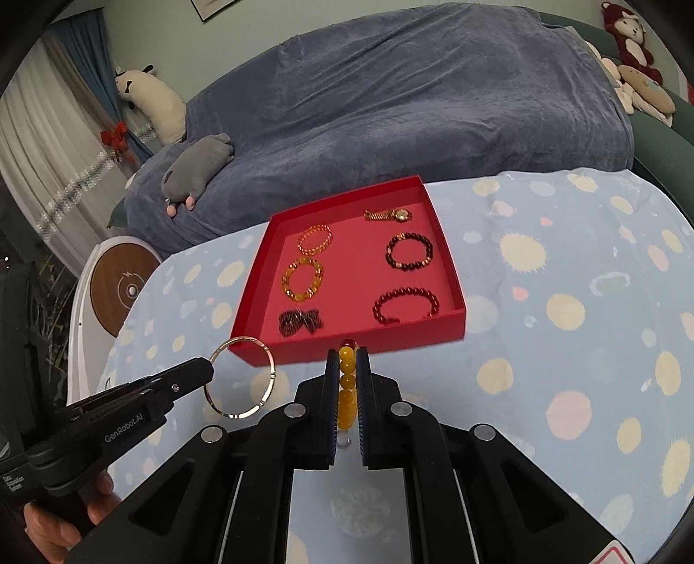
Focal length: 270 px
(1) How far into the scene is the point at column 463, row 229, counting from the camera, in millimeters? Format: JSON
Solution: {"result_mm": 322}
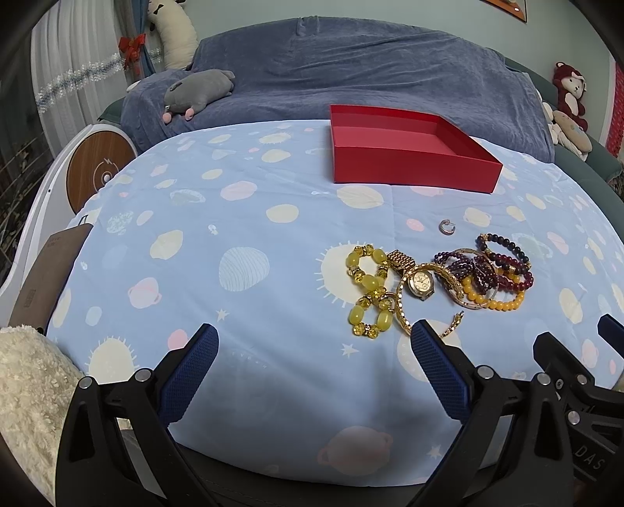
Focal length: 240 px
(2) How far into the scene is the point at column 436, row 353, counting from the camera, in millimeters? Format: JSON
Solution: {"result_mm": 81}
